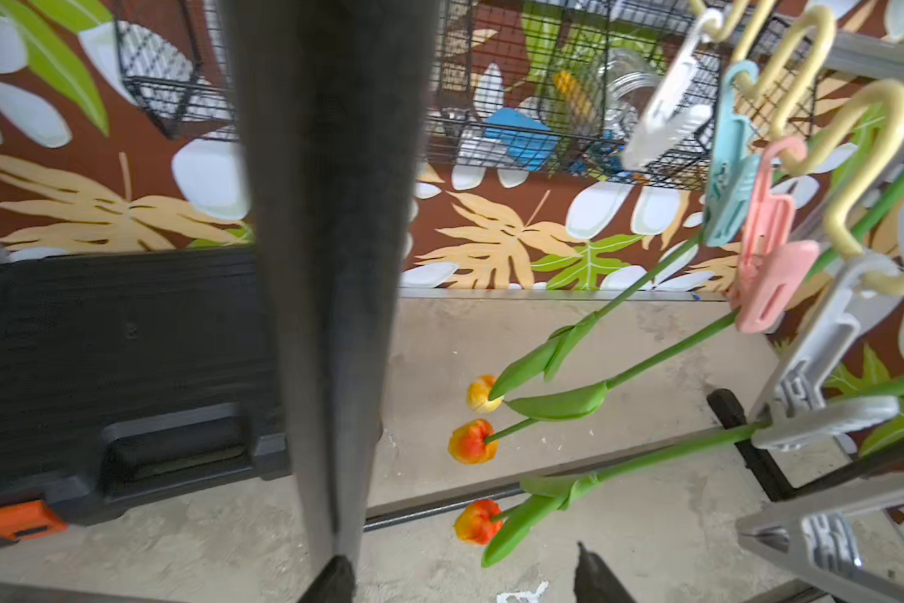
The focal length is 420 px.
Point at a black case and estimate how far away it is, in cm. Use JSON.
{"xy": [108, 403], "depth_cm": 38.1}
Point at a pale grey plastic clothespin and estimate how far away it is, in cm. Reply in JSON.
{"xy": [792, 403], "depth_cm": 13.9}
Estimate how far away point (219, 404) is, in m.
0.400
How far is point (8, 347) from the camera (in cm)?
39.1
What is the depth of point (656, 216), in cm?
65.9
